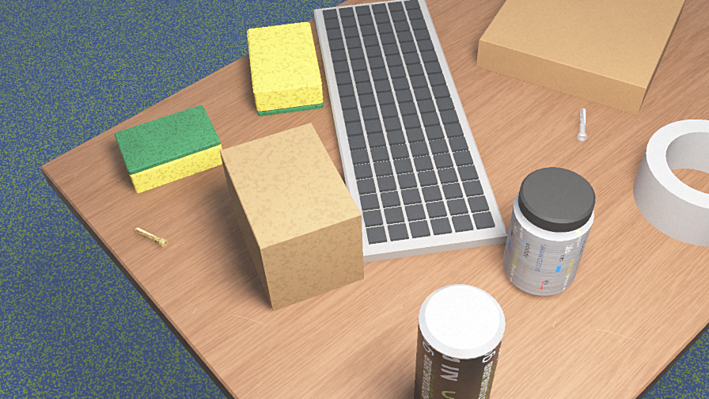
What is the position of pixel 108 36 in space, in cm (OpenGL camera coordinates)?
(-64.5, 42.5, -199.8)

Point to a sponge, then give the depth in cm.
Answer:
[284,69], 78.1 cm

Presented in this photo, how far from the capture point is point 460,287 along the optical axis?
18.95 inches

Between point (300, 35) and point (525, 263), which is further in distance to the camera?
point (300, 35)

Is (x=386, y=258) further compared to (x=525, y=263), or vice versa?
(x=386, y=258)

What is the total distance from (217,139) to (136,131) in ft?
0.263

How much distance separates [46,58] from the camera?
6.391 feet

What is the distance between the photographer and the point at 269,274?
0.593 metres

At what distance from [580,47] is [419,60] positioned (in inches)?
6.50

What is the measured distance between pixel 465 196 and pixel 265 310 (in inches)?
8.10

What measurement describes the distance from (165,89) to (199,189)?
47.22 inches

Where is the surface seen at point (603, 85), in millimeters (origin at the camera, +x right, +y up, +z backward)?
(249, 114, -763)

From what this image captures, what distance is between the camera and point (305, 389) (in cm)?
58.5

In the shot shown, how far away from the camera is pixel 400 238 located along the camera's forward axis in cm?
65.7

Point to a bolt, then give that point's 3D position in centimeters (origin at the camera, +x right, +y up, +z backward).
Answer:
(152, 237), at (-18.0, -3.4, -68.0)

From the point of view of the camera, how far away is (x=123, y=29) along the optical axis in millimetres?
2016

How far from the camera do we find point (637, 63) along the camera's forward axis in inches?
30.09

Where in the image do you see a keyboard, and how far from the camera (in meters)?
[403, 133], 0.744 meters

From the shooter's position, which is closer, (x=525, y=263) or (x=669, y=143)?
(x=525, y=263)

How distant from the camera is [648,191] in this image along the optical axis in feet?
2.187
